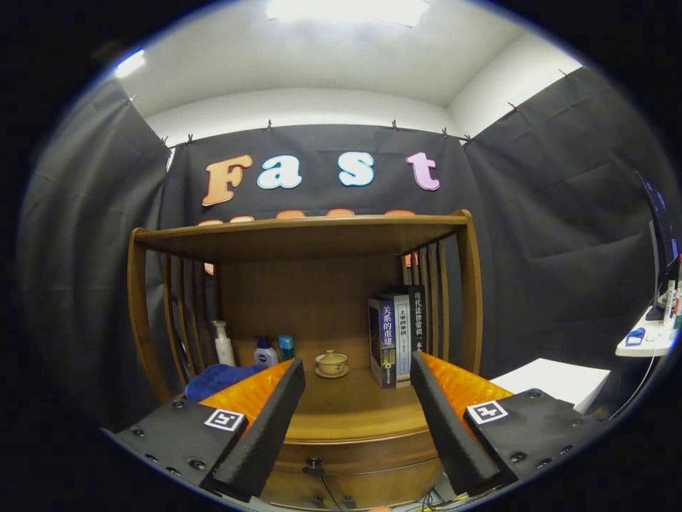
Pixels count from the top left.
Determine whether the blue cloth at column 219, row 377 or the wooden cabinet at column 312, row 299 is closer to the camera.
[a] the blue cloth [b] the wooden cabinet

[a] the blue cloth

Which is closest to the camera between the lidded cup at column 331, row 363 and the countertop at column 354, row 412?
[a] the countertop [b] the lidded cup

[a] the countertop

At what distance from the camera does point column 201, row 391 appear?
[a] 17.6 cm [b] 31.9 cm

[b] 31.9 cm

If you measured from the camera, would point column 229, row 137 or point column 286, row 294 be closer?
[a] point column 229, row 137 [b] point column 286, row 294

[b] point column 286, row 294

